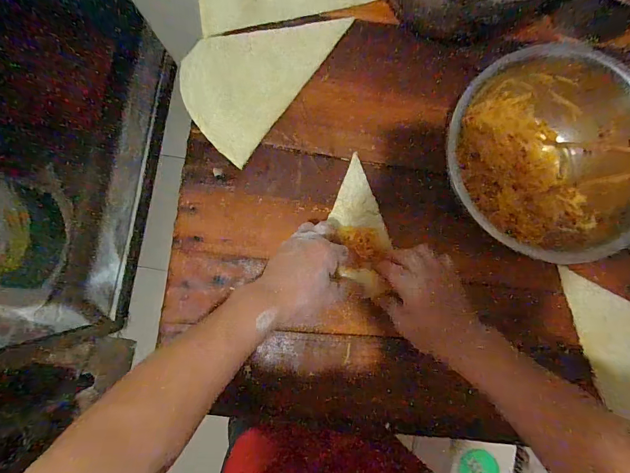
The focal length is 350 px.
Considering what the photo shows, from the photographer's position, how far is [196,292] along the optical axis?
1.471 ft

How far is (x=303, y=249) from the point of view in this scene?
367mm

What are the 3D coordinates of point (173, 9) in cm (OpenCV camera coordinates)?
(-26.7, -42.8, 66.2)

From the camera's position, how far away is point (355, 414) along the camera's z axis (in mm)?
430

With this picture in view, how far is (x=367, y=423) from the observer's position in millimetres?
424

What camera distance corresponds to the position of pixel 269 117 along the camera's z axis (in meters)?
0.474

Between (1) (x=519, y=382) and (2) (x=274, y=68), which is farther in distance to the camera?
(2) (x=274, y=68)

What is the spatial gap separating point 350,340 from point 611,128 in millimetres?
403

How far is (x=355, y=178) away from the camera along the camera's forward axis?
0.471 m

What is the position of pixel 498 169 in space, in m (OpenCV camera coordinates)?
(0.227, -0.083, 0.433)

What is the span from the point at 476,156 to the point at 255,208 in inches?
11.31

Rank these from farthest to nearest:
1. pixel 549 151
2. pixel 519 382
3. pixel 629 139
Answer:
pixel 549 151, pixel 629 139, pixel 519 382

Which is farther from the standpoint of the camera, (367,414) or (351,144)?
(351,144)

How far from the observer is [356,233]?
0.448 meters

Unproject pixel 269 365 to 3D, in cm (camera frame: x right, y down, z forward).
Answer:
(-5.8, 16.3, 44.5)

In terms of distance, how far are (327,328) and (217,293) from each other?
0.149 m

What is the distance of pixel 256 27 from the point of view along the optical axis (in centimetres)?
47.8

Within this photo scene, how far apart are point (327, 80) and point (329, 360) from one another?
0.375 meters

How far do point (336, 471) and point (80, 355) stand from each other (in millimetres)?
303

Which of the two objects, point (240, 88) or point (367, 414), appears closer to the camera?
point (367, 414)

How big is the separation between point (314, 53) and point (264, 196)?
208 millimetres

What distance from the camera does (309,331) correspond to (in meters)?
0.453

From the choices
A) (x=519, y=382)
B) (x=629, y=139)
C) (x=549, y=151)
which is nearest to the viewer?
(x=519, y=382)
